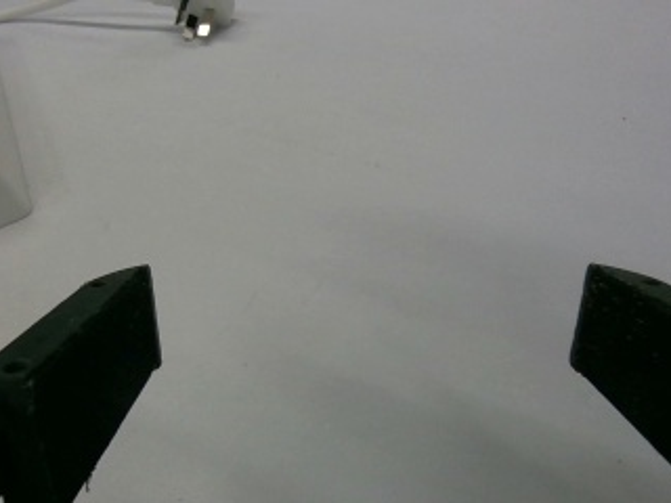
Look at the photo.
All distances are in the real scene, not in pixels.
the spot at (68,158) / the spot at (74,47) distance: 13.5 cm.
depth at the spot at (68,158): 22.0 cm.
extra depth of the spot at (74,47) over the spot at (479,256): 14.5 cm.
depth reading for the spot at (363,252): 16.6 cm.
closer one (the spot at (59,235), the spot at (282,464)): The spot at (282,464).
